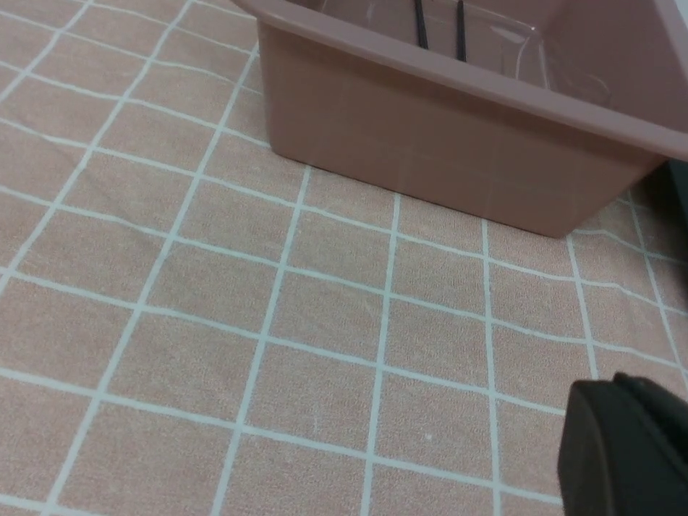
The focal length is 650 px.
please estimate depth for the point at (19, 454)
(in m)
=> It's 0.199 m away.
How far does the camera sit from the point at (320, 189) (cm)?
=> Its depth is about 31.7 cm.
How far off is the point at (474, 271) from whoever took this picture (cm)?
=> Looks like 30.8 cm.
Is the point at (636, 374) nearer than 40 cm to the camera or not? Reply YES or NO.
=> YES.
